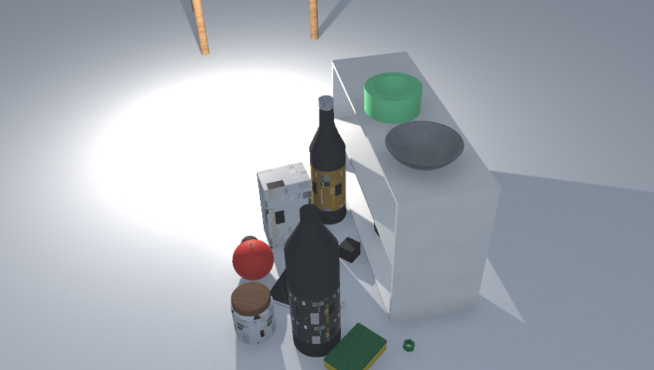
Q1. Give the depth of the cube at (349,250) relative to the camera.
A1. Roughly 1.20 m.

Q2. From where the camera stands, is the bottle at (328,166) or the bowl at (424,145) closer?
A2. The bowl, I think.

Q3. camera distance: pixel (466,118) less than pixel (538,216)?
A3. No.

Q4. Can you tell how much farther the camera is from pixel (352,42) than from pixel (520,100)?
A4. About 0.32 m.

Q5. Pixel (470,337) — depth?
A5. 1.07 m or so.

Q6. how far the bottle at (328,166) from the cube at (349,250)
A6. Straight line: 0.18 m.

